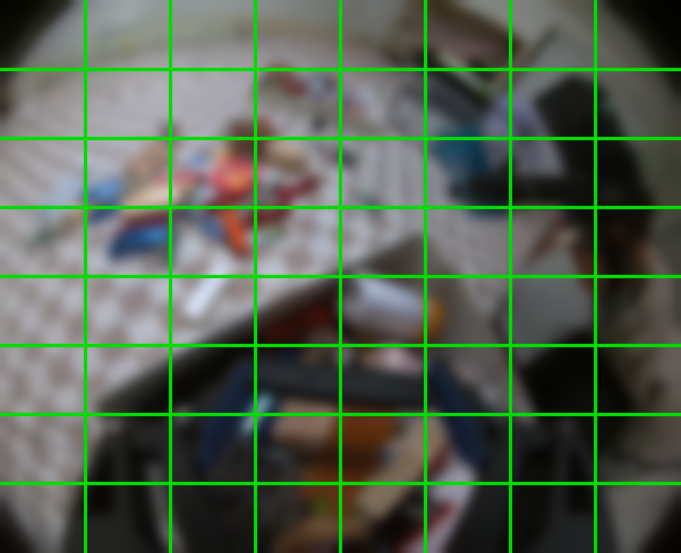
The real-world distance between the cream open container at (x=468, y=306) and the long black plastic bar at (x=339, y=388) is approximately 7.7in.
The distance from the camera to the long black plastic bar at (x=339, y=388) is 4.0in.
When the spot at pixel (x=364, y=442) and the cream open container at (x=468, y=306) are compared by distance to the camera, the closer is the spot at pixel (x=364, y=442).
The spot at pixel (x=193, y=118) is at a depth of 14.6in.
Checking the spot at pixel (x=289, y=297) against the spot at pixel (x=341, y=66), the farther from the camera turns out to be the spot at pixel (x=341, y=66).
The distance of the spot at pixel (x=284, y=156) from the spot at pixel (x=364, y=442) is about 15.4in.
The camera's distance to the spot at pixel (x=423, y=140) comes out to 23.3in.
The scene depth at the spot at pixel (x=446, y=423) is 3.3in.
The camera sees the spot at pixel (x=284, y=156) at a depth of 14.3in.
